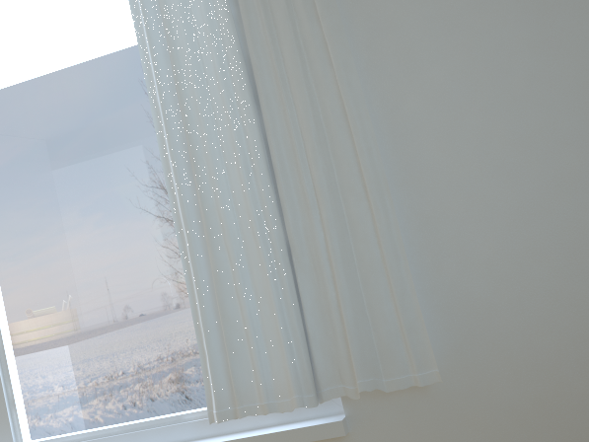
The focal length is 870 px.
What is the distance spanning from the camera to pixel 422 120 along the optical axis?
2.78 m

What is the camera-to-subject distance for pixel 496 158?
107 inches

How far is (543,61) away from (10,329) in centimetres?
214

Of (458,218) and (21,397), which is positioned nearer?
(458,218)

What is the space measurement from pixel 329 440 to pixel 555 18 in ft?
4.97

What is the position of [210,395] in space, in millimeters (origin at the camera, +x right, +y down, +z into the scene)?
(-280, 579, 2940)

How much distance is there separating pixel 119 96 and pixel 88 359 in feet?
3.20

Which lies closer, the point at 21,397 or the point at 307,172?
the point at 307,172

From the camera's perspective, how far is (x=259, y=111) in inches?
114

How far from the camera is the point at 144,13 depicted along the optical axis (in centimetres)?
295

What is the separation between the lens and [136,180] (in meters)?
3.15

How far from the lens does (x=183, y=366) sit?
10.2 ft

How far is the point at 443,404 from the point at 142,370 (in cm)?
108

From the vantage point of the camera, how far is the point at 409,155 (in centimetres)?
279

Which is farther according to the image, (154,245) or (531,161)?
(154,245)

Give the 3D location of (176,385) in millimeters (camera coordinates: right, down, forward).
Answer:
(-421, 582, 3130)

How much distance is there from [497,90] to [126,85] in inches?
52.2

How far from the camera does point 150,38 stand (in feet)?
9.67

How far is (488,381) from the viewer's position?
2.74 m

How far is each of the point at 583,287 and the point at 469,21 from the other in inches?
35.0

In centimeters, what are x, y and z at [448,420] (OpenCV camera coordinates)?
(48, 62, 278)
